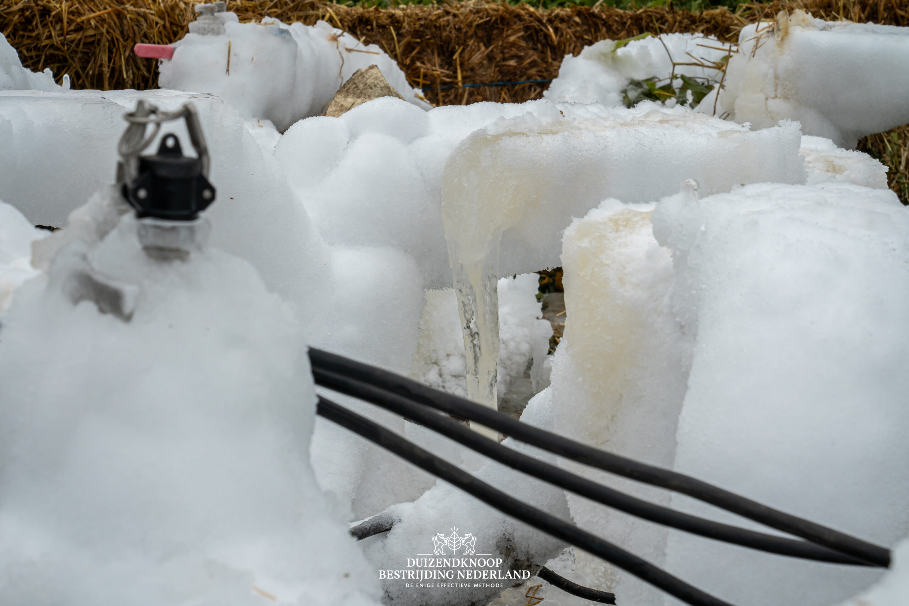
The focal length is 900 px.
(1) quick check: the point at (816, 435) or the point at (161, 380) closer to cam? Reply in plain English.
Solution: The point at (161, 380) is in front.
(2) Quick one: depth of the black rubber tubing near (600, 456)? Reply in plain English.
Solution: Around 748 mm.
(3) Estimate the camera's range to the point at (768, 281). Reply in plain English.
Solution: Approximately 889 mm.
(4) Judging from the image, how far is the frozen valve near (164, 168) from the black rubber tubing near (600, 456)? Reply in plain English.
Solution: I'd say 418 mm.
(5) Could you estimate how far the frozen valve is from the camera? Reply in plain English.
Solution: Looks like 681 mm.
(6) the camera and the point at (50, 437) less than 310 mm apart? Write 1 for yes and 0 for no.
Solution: 0
